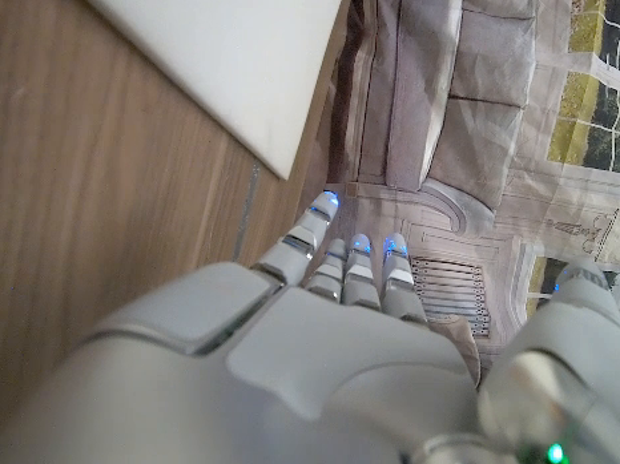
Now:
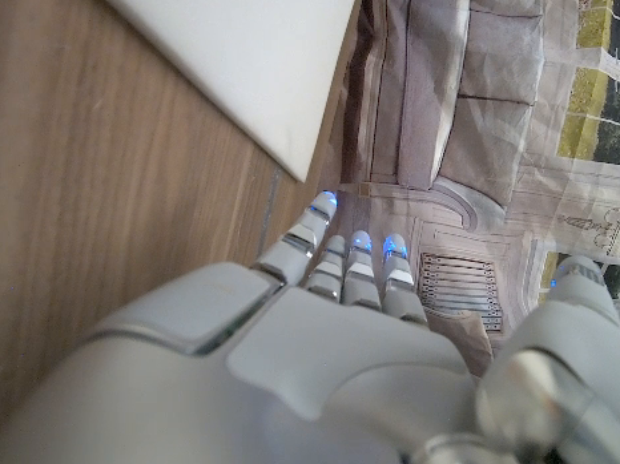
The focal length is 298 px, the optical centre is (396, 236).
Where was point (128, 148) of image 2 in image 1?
[65, 141]
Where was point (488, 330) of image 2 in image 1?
[475, 335]
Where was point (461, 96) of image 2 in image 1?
[451, 97]
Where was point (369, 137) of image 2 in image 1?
[357, 136]
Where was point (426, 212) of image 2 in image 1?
[414, 214]
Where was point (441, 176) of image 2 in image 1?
[430, 177]
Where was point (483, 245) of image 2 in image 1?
[472, 248]
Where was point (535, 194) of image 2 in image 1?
[524, 198]
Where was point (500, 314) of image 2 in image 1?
[488, 319]
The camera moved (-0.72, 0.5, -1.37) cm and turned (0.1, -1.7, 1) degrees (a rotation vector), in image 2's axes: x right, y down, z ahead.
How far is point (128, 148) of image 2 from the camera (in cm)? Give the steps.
Match in image 1: (65, 141)
Lens distortion: small, but non-square pixels can throw off triangulation
Depth by eye: about 14.3 cm
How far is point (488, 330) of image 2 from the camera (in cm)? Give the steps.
Match in image 1: (475, 335)
Lens distortion: small, but non-square pixels can throw off triangulation
Depth by eye: about 59.8 cm
